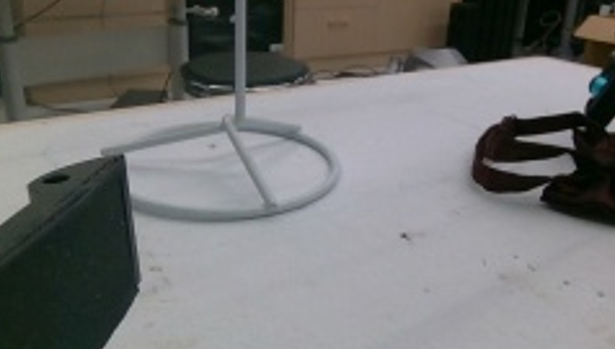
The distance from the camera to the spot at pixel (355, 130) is 41.1 cm.
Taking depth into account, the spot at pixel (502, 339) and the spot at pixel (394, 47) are 330.8 cm apart.
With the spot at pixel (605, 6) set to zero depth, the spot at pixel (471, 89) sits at -313.7 cm.
